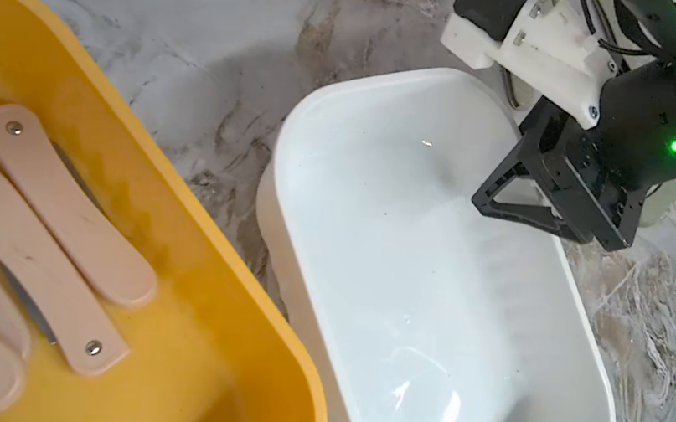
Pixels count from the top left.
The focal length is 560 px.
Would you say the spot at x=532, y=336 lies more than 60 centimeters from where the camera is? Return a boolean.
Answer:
False
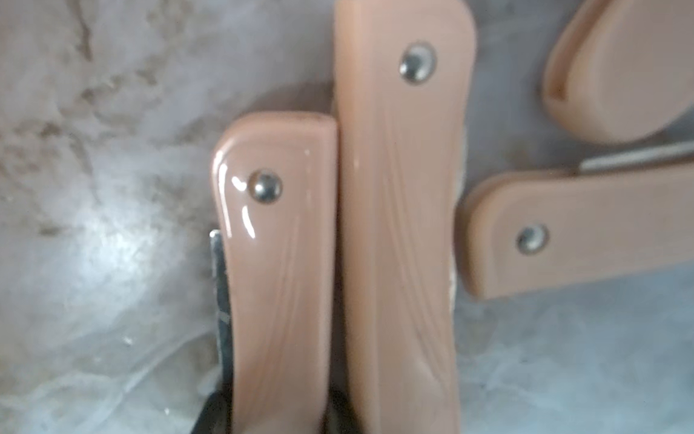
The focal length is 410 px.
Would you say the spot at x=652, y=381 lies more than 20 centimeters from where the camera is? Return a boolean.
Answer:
False
